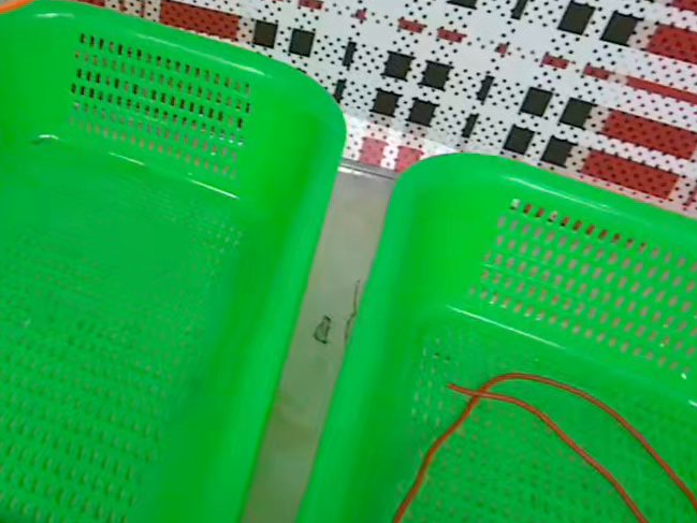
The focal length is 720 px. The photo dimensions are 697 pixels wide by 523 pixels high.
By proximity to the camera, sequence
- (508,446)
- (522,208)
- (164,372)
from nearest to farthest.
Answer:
(164,372) < (508,446) < (522,208)

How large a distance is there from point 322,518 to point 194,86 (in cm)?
30.9

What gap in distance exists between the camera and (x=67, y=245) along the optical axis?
0.446m

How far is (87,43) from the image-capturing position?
47.7 cm

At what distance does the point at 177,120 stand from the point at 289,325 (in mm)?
233

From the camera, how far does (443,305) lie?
0.492 meters

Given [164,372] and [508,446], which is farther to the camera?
[508,446]

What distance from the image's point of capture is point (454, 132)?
629mm

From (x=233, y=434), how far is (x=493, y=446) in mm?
198

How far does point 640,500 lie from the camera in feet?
1.443

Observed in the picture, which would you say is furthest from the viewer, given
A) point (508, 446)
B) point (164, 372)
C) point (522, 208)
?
point (522, 208)

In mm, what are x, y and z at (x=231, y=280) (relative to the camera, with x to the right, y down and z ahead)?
(-79, 11, 464)

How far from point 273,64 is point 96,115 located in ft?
0.456

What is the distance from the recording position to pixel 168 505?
35.1cm

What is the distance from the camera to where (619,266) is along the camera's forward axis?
1.563ft

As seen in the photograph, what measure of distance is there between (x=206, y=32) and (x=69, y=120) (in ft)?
0.468

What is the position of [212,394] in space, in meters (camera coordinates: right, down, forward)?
(-0.079, 0.069, 0.401)

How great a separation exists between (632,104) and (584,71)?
4.4 centimetres

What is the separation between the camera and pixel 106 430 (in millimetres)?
368

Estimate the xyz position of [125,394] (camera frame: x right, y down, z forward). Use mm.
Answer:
(-125, 69, 386)

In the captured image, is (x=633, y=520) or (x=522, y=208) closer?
(x=633, y=520)

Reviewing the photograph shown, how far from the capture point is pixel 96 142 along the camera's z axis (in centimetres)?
51.0
